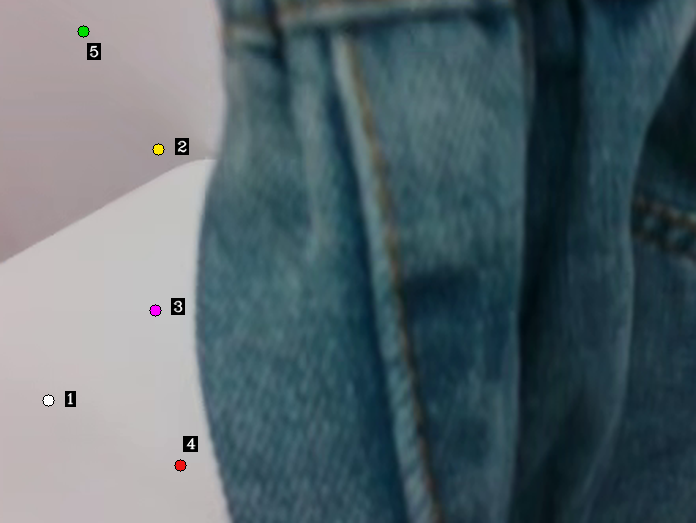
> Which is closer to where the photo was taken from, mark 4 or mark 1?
Mark 4
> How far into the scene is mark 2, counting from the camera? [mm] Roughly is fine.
670 millimetres
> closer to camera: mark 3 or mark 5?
Mark 3
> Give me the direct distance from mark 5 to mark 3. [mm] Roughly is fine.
222 millimetres
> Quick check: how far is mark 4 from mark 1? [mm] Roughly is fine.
99 millimetres
